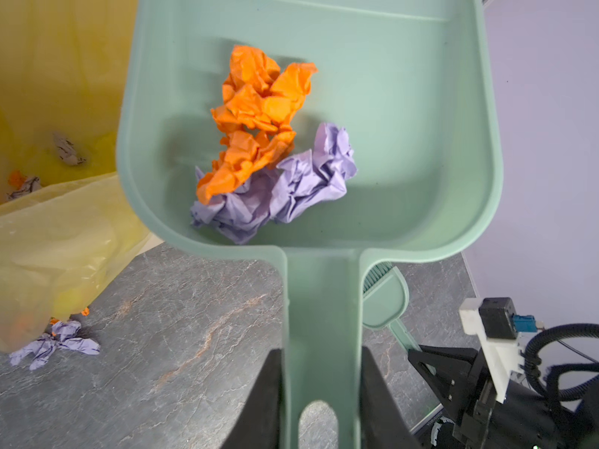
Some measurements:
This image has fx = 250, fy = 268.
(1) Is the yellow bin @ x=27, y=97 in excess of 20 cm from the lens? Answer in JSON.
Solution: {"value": true}
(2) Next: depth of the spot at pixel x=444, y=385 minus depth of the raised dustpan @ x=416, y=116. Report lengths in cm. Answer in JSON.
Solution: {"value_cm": 18.6}
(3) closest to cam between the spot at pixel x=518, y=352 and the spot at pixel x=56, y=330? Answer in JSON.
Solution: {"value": "spot at pixel x=518, y=352"}
